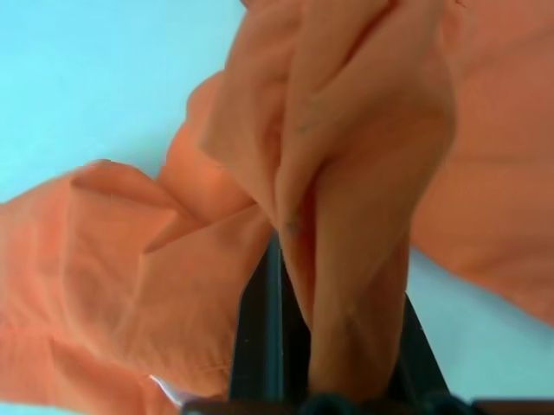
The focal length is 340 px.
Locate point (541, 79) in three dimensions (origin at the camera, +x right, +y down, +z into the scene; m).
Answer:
(0.116, -0.055, 0.147)

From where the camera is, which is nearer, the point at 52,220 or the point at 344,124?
the point at 344,124

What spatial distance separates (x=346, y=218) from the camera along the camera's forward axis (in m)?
0.067

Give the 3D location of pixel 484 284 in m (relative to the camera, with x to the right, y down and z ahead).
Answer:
(0.086, 0.032, 0.140)

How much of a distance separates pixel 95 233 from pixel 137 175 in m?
0.027

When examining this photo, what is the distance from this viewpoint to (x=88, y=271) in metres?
0.115

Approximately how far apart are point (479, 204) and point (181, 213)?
0.399ft

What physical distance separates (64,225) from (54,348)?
5.6 centimetres

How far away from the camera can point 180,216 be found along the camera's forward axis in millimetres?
122

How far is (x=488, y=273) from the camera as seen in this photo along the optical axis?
13.9cm

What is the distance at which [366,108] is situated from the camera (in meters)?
0.068

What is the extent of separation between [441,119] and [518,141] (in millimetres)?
101

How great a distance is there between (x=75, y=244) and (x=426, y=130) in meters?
0.117

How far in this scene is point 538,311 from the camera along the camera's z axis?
134 millimetres

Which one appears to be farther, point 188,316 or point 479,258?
point 479,258

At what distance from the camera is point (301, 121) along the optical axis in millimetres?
71

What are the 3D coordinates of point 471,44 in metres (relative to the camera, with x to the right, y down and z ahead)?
(0.085, -0.070, 0.147)

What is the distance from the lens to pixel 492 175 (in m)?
0.144

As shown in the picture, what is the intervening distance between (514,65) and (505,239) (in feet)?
0.251

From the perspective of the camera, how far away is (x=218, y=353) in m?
0.084

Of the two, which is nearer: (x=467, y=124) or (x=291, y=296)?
(x=291, y=296)
